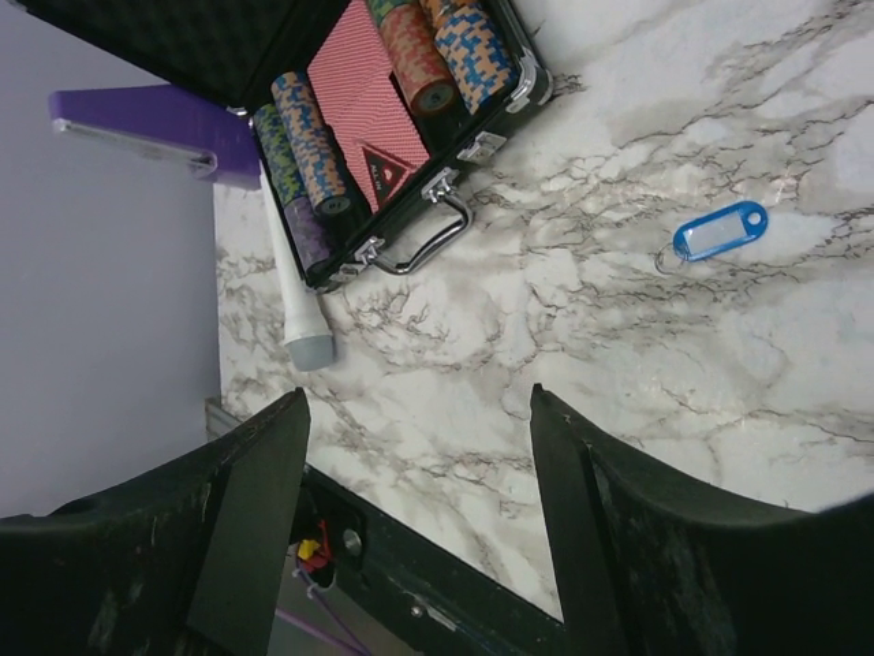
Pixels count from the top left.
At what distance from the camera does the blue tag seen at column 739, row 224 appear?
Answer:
The depth is 28.4 centimetres.
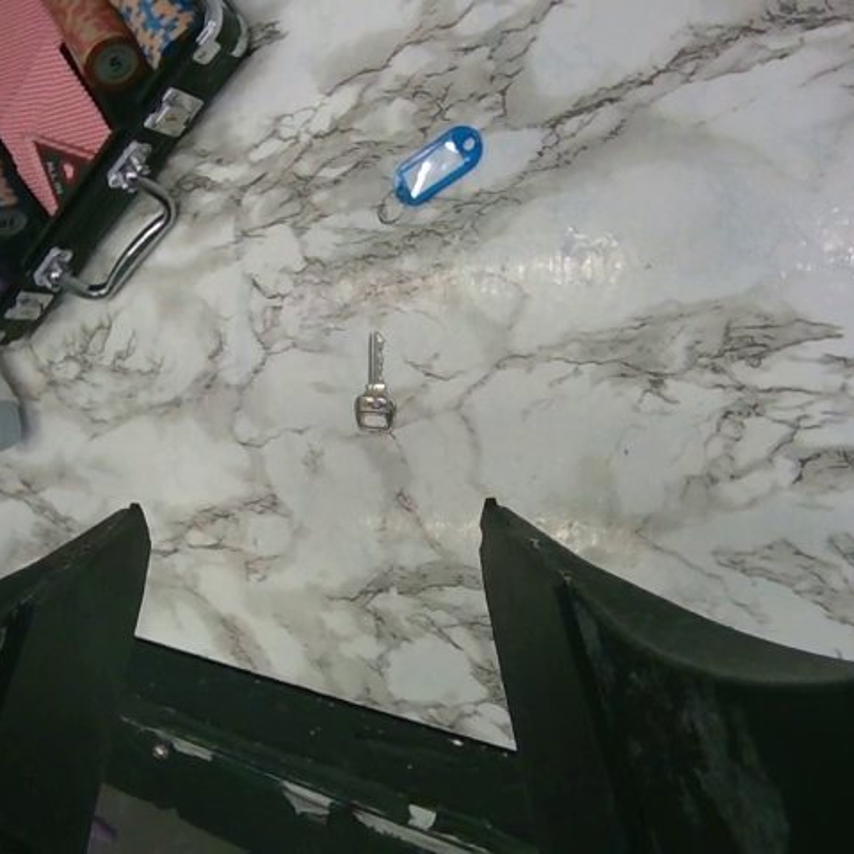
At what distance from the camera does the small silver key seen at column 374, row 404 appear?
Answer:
The depth is 37.6 centimetres.
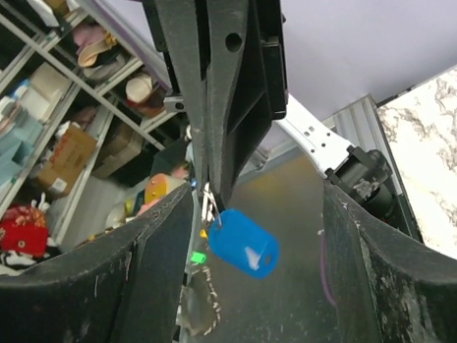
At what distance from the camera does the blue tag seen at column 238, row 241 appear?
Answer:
The depth is 17.7 centimetres.
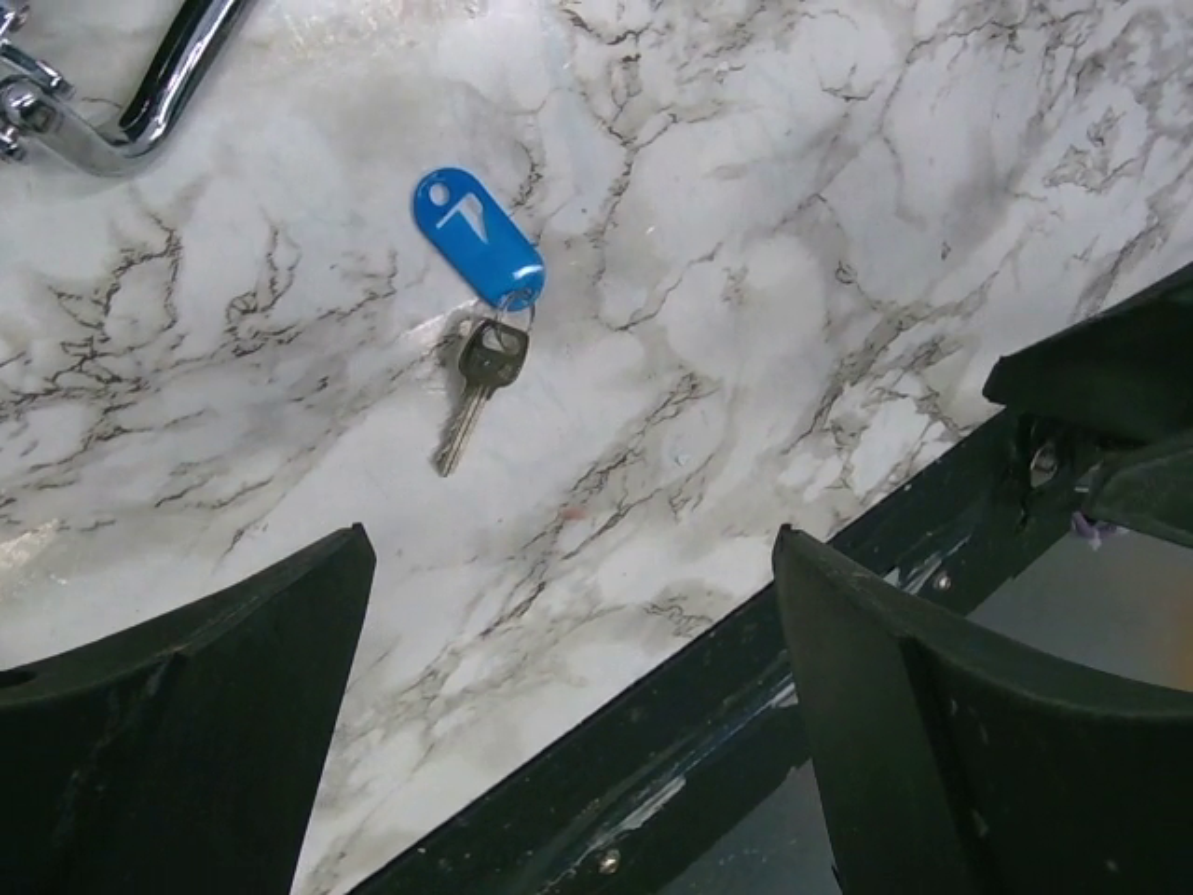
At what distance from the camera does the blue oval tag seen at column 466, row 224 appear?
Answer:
The depth is 21.7 centimetres.
